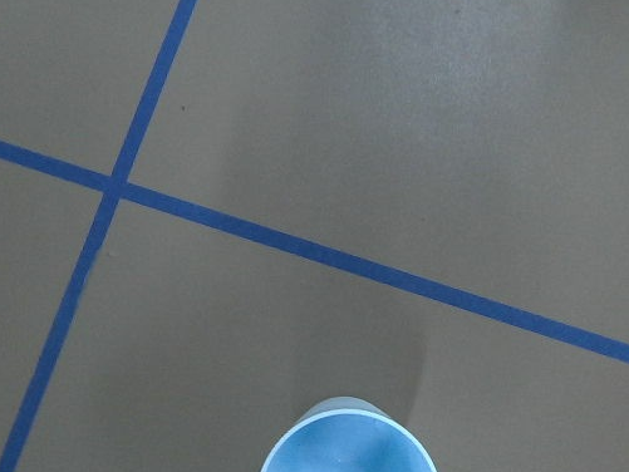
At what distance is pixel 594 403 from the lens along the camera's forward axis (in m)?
0.30

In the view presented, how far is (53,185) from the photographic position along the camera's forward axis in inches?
12.38

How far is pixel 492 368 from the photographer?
306 mm

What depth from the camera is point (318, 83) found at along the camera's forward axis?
12.39 inches

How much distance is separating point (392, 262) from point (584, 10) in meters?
0.18

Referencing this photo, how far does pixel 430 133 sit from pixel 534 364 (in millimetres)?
135

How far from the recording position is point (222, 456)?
0.31 m

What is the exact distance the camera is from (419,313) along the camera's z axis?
30.8 centimetres

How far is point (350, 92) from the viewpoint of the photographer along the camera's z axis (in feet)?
1.03

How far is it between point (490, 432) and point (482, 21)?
0.728 feet

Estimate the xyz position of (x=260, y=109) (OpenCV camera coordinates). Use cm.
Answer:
(-2.9, -6.9, 31.4)

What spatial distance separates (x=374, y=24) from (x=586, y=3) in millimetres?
119

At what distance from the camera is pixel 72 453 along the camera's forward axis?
0.31 metres

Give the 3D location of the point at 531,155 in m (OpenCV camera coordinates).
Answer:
(0.118, -0.044, 0.311)

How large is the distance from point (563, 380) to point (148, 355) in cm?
21.9

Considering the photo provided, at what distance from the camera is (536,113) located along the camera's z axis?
0.31 meters

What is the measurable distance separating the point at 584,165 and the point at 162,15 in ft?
0.80

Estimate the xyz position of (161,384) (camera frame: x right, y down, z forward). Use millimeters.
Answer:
(-80, 78, 308)
